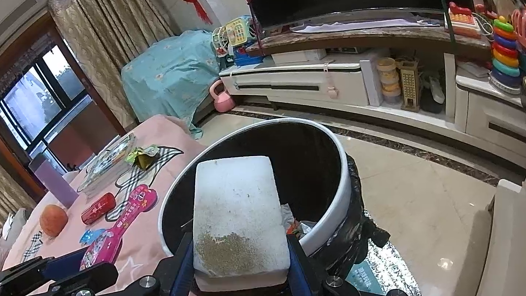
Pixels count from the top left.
Operator: Grasp planning: width of the white foam block? No need to be exact. Use a full sentence.
Robot: The span of the white foam block from edge to edge is 46 mm.
